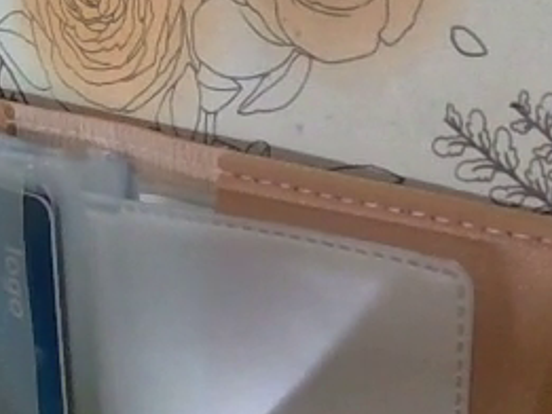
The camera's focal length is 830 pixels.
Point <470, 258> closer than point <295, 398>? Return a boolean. True
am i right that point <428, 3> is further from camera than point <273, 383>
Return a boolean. False
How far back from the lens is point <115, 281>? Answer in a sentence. It's about 128 millimeters away.
